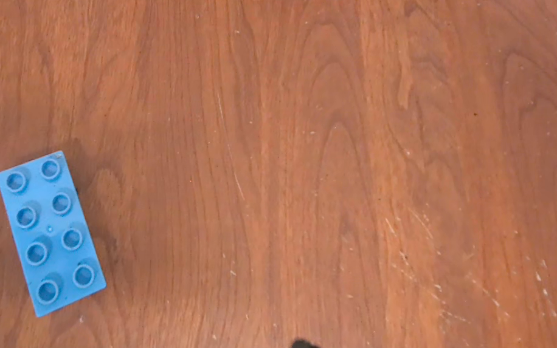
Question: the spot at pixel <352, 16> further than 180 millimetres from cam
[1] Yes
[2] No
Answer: [1]

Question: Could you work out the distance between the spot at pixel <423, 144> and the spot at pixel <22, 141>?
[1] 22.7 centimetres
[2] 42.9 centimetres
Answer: [1]

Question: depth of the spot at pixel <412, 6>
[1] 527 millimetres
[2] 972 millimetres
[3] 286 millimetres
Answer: [3]

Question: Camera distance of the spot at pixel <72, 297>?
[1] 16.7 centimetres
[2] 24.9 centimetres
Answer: [1]

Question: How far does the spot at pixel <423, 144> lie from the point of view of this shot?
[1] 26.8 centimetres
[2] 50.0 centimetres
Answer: [1]

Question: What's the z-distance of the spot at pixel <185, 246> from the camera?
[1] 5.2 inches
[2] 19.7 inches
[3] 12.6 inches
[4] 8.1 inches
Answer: [4]

